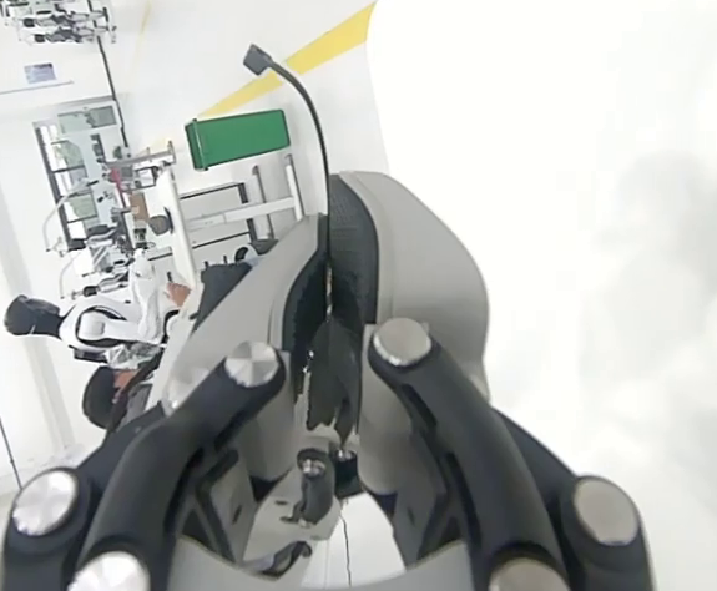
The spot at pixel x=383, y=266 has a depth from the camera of 10.2cm.
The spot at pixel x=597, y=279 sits 31.7cm from the camera.
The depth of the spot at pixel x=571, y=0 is 26.0cm.
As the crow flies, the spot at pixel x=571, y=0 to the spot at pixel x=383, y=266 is 23.4cm.
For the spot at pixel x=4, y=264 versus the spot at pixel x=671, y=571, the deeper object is the spot at pixel x=4, y=264.
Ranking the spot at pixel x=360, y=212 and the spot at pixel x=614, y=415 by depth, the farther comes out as the spot at pixel x=614, y=415.
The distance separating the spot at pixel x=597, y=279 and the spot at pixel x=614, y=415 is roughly 8.3cm.
